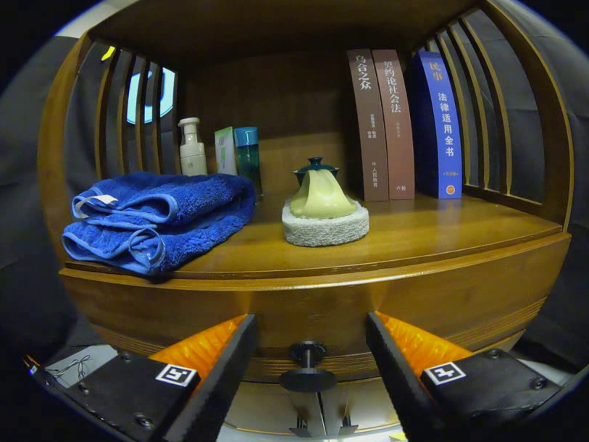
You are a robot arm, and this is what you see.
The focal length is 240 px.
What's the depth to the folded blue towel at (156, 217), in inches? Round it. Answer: 6 inches
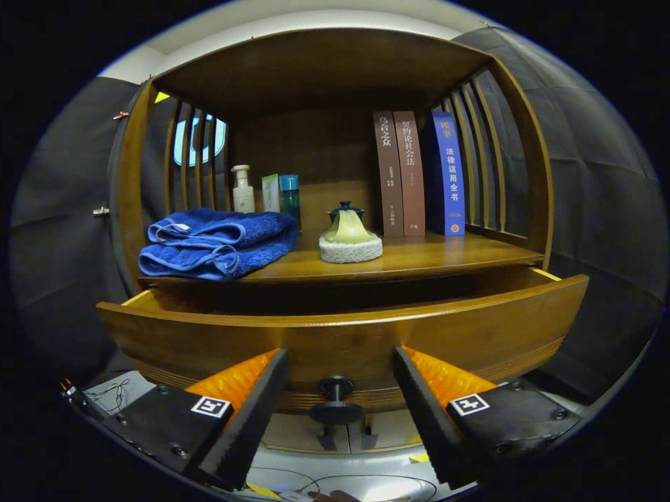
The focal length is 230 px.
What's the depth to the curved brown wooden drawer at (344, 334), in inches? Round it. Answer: 5 inches
